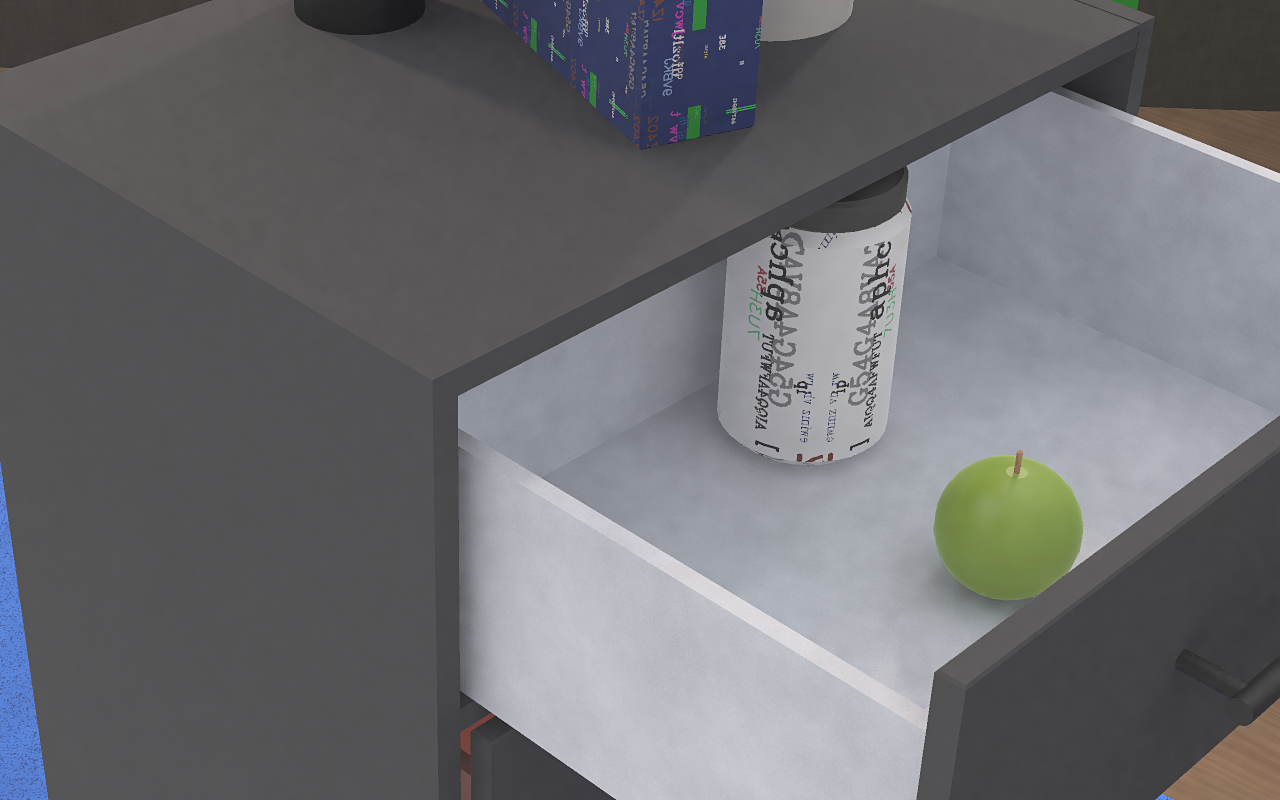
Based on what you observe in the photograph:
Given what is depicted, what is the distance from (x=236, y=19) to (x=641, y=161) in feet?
0.728

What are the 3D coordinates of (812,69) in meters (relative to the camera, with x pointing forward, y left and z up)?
(1.021, -0.077, 0.147)

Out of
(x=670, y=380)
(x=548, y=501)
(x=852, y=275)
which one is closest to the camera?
(x=548, y=501)

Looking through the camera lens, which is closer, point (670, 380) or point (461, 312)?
point (461, 312)

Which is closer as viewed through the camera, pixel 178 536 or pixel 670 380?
pixel 178 536

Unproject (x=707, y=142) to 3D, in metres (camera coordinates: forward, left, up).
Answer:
(0.958, -0.028, 0.107)

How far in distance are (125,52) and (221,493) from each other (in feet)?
0.694

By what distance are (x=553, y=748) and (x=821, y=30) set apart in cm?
36.9

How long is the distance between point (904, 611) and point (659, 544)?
0.109 m

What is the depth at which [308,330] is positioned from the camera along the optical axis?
0.843 m

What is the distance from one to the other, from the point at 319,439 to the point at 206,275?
7.8 centimetres

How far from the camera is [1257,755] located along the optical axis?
2.649m

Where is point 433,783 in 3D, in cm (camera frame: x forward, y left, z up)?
(90.7, 8.1, -15.1)

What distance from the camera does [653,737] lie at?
2.704 ft

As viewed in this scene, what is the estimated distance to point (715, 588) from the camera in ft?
2.544

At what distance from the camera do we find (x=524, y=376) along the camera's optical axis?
3.220ft

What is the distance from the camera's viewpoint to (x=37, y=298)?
0.984 metres

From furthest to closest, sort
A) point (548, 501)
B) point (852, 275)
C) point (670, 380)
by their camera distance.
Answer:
point (670, 380) > point (852, 275) > point (548, 501)

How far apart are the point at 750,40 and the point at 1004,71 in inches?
5.59

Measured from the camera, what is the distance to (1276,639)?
2.927 feet

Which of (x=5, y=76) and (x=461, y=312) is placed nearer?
(x=461, y=312)

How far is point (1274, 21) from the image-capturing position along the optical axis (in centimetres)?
396.3

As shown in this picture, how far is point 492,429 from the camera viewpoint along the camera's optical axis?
38.59 inches
